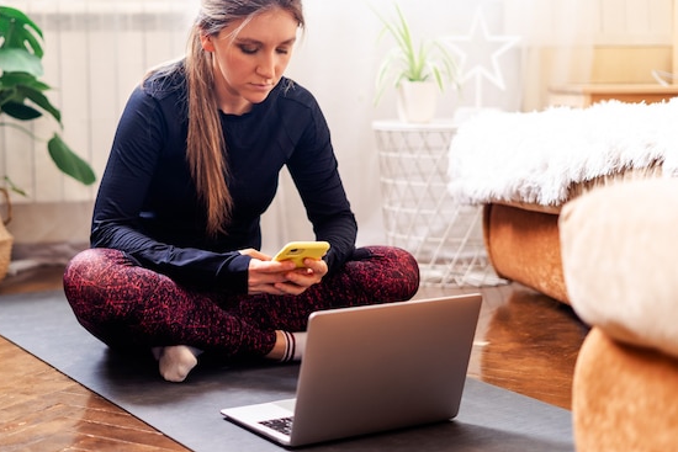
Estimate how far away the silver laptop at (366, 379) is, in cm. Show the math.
Endpoints: (222, 410), (468, 368)
True size ≈ 34.5 cm
Apparent size = √((468 - 222)² + (410 - 368)²) = 250 px
Focal length ≈ 1060 px
Distance from the camera = focal length · true size / apparent size = 1060 · 34.5 / 250 = 146.3 cm
